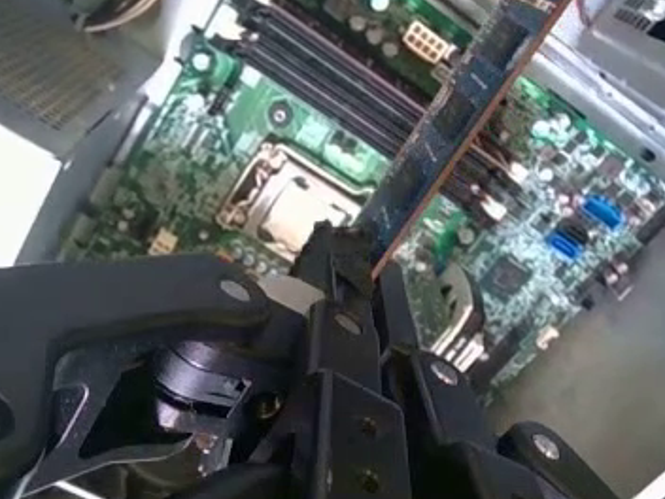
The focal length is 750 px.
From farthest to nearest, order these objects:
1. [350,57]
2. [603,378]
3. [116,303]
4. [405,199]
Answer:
[603,378] > [350,57] > [405,199] > [116,303]

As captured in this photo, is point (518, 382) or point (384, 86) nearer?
point (384, 86)

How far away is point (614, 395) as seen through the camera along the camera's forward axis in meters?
0.352

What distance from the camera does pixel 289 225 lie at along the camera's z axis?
38.6 centimetres

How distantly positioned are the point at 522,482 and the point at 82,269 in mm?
62

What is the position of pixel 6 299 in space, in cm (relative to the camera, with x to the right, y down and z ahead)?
(-3.6, 0.6, 8.3)

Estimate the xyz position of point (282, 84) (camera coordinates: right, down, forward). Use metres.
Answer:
(-0.023, -0.076, 0.355)

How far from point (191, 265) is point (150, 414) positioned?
0.076 feet

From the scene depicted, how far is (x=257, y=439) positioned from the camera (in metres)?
0.108

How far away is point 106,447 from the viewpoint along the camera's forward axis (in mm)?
97

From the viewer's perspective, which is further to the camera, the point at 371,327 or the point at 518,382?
the point at 518,382

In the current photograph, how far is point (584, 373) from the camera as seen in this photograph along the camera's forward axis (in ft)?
1.250

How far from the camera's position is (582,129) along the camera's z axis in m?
0.368

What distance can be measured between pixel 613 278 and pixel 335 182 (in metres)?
0.154

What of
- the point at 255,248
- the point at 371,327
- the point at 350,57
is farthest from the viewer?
the point at 255,248

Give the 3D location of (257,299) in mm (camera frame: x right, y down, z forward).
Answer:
(-12, 8, 116)

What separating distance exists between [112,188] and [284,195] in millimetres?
89

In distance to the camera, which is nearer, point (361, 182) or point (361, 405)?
point (361, 405)

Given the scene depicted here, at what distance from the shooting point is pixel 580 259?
39.7 cm

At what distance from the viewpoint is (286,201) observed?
381 mm

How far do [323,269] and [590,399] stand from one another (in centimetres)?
26.7

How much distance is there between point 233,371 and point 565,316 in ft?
1.099

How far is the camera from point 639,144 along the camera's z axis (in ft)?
1.246
